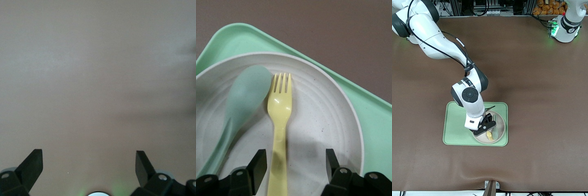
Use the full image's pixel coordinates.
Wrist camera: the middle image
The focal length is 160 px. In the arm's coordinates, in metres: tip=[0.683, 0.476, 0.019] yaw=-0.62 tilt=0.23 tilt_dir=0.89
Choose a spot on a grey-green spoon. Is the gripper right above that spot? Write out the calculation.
Grey-green spoon: pixel (242, 106)
Spot straight below the gripper: (296, 153)
Offset right in the picture ≈ -0.050 m
Offset up in the picture ≈ 0.051 m
Picture right, in the arm's axes = (cos(yaw), sin(yaw)) = (cos(-0.62), sin(-0.62)) = (0.814, -0.581)
Picture up, in the arm's axes = (-sin(yaw), cos(yaw)) = (0.581, 0.814)
Move = offset right * picture right + offset up * picture up = -0.050 * (0.814, -0.581) + 0.051 * (0.581, 0.814) = (-0.011, 0.071) m
Target = tip + move = (0.683, 0.476) + (-0.011, 0.071) = (0.672, 0.547) m
Distance to move = sqrt((-0.011)^2 + 0.071^2) = 0.072 m
Lined up (within 0.02 m)? 0.072 >= 0.02, so no
